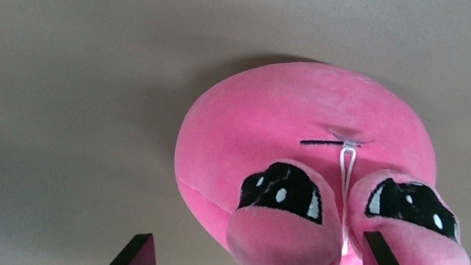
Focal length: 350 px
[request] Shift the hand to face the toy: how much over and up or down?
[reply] Roughly 2.1 cm right and 3.4 cm up.
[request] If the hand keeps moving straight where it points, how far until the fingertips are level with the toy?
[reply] 2.0 cm.
